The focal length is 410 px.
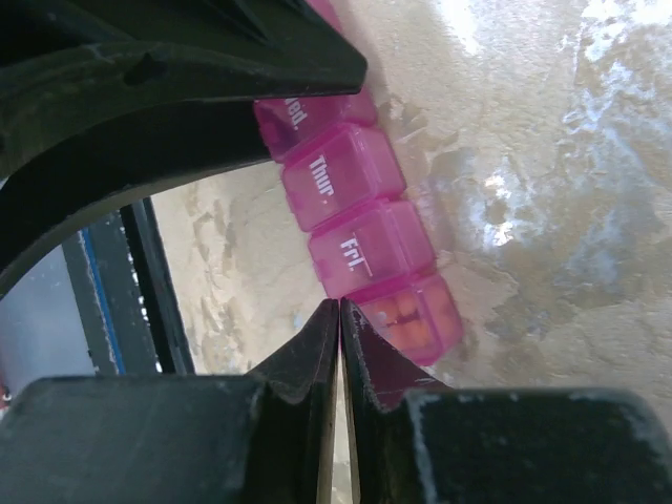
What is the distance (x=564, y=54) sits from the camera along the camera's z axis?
11.5cm

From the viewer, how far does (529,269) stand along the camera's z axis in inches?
5.19

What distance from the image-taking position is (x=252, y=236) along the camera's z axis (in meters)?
0.21

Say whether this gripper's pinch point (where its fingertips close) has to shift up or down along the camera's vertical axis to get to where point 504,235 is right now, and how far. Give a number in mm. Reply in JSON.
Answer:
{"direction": "up", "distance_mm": 25}

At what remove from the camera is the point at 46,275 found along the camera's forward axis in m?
0.40

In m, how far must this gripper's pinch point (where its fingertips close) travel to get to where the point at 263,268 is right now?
0.07

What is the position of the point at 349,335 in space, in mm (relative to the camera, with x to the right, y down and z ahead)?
(1, 20, 107)

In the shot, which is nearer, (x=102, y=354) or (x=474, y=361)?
(x=474, y=361)

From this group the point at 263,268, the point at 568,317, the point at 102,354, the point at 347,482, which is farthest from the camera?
the point at 102,354

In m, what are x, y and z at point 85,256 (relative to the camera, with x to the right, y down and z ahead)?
(-0.207, -0.001, 0.327)

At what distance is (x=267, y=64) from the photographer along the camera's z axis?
0.351ft

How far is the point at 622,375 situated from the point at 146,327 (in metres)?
0.28

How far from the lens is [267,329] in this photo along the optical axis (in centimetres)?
21.8

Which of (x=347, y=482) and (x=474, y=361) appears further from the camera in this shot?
(x=474, y=361)

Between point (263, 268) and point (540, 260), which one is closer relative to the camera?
point (540, 260)

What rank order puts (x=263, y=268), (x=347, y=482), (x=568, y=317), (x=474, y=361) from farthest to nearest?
(x=263, y=268)
(x=474, y=361)
(x=568, y=317)
(x=347, y=482)

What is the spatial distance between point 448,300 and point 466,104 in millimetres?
66

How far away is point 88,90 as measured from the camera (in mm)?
72

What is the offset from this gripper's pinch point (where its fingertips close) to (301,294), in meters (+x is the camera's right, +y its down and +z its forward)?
(-0.019, -0.001, 0.048)

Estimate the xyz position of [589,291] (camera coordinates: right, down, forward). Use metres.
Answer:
(0.073, 0.010, 0.123)

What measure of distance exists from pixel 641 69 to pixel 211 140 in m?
0.13

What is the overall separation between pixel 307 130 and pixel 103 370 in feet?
1.03

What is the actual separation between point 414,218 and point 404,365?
6.9 cm

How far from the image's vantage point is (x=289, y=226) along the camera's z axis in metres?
0.19

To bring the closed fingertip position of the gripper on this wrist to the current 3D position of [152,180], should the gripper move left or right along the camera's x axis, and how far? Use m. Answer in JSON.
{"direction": "left", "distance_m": 0.060}

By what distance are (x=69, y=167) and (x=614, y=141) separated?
0.15 metres

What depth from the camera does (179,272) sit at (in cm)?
26.2
